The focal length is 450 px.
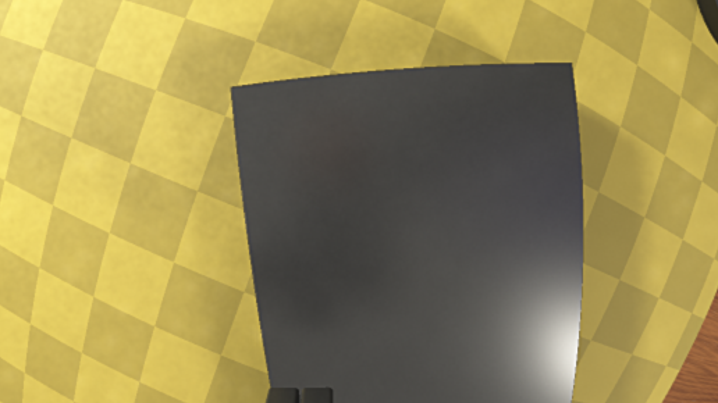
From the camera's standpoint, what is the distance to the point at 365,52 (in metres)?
0.203

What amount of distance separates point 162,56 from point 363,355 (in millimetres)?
166

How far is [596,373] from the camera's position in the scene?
0.763 feet

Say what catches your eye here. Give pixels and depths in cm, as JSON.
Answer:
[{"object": "box", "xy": [420, 248], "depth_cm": 16.4}]

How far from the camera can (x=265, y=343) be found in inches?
6.47

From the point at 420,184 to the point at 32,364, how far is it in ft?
0.820

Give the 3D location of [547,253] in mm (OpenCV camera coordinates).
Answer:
(76, 21, 168)

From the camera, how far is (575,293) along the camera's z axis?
171 millimetres

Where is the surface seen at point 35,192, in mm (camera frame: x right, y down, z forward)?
(-175, -5, 199)

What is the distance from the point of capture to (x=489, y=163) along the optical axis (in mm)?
162

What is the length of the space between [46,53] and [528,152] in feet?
0.792

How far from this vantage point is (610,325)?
0.752ft

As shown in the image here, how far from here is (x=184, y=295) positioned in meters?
0.211

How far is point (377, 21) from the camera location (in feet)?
0.661

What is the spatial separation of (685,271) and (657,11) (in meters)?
0.159
